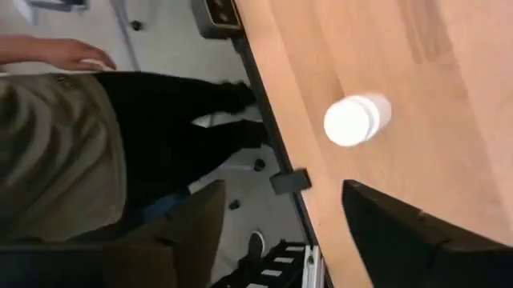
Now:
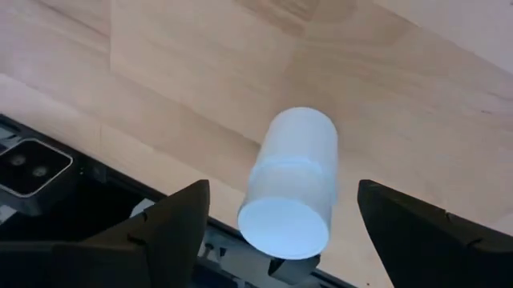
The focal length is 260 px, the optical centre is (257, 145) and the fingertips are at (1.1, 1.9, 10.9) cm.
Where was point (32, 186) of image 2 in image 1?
[218, 21]
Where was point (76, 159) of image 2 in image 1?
[240, 27]
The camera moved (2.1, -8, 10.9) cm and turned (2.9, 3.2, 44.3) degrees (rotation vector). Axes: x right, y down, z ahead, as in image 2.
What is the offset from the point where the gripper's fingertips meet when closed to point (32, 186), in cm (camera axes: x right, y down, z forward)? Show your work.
Match in image 1: (218, 21)
Lens distortion: small
Corrected for the turn = (218, 21) rotated by (-2.9, -3.2, -44.3) degrees = (134, 101)
Parallax in x = 134 − 32 = 102 px
Pixels from centre = 134 − 257 = -123 px
Depth = (focal length × move right − pixels from centre × move ahead) / parallax = (260 × 2.1 − (-123) × 10.9) / 102 = (546 − (-1340.7)) / 102 = 1886.7 / 102 = 18.5 cm
Right of the camera ≈ -16.2 cm
Down from the camera ≈ 2.9 cm
From the fingertips = (right, down, depth) − fingertips = (-16.2, 2.9, 18.5) − (1.1, 1.9, 10.9) = (-17.3, 1.0, 7.6) cm
Between the fingers? no
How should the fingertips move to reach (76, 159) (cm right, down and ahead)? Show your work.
Match in image 1: (240, 27)
Lens distortion: small
Corrected for the turn = (240, 27) rotated by (-2.9, -3.2, -44.3) degrees = (155, 90)
Parallax in x = 155 − 76 = 79 px
Pixels from centre = 155 − 257 = -102 px
Depth = (focal length × move right − pixels from centre × move ahead) / parallax = (260 × 2.1 − (-102) × 10.9) / 79 = (546 − (-1111.8)) / 79 = 1657.8 / 79 = 21.0 cm
Right of the camera ≈ -14.8 cm
Down from the camera ≈ 1.1 cm
From the fingertips = (right, down, depth) − fingertips = (-14.8, 1.1, 21.0) − (1.1, 1.9, 10.9) = (-15.9, -0.8, 10.1) cm
Between the fingers? no
